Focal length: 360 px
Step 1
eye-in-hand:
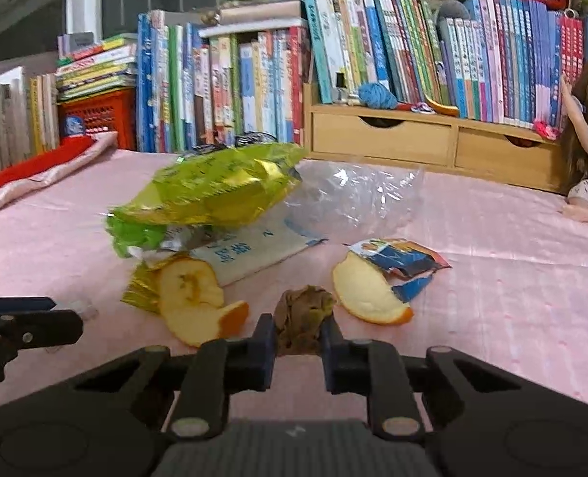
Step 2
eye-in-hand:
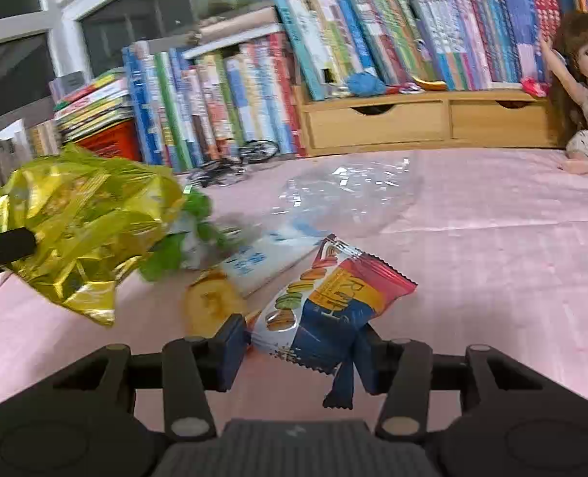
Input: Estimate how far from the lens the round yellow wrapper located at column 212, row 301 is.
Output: 26.7 cm
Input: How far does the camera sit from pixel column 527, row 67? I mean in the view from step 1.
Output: 47.3 cm
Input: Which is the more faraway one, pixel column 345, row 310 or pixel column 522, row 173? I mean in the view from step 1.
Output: pixel column 522, row 173
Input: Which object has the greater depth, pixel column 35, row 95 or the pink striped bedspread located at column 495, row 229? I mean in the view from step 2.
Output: pixel column 35, row 95
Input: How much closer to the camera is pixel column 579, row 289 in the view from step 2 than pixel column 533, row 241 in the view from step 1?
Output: 11.4 cm
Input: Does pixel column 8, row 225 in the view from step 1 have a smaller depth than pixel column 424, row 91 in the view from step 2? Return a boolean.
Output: true
